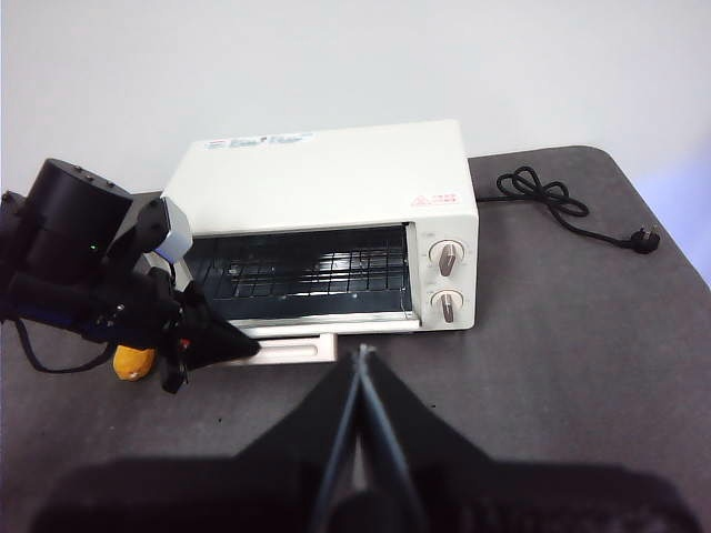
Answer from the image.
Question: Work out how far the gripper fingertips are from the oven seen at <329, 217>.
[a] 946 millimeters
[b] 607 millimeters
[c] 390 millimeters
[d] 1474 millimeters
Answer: c

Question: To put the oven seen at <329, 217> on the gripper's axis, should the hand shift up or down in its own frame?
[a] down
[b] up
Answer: a

